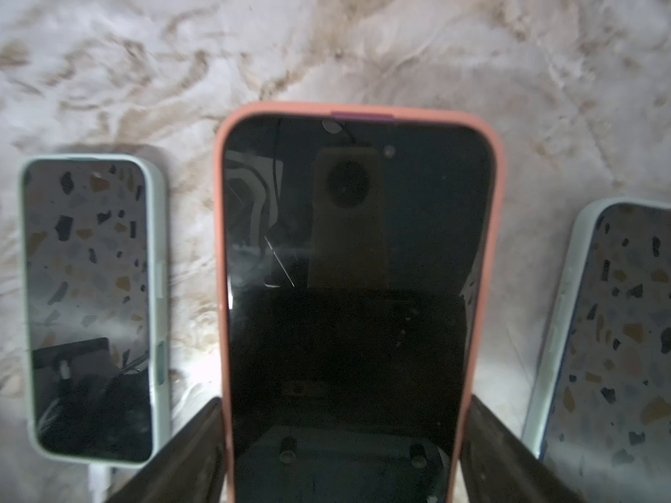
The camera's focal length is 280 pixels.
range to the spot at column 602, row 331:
12 centimetres.
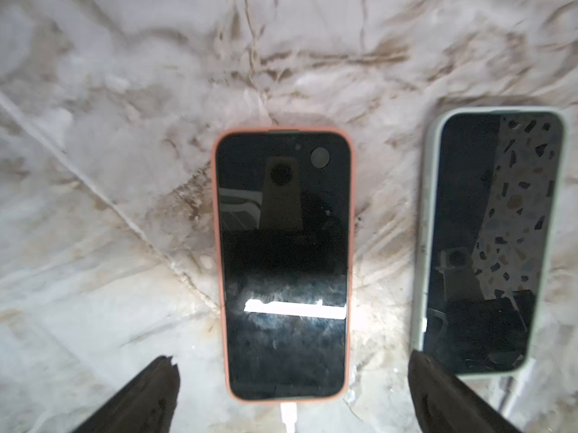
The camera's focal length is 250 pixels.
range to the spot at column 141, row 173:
14 centimetres.
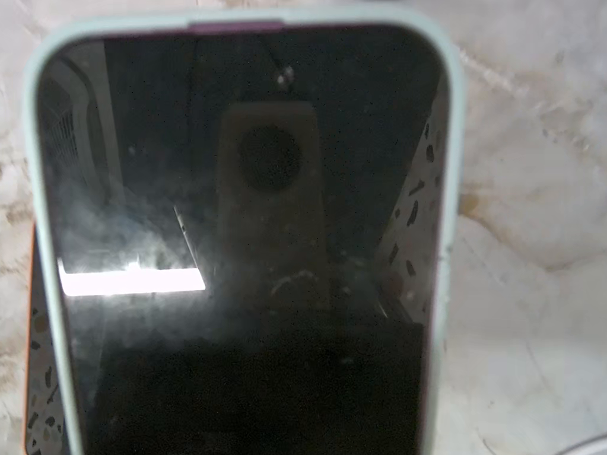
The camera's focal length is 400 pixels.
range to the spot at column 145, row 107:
7 centimetres.
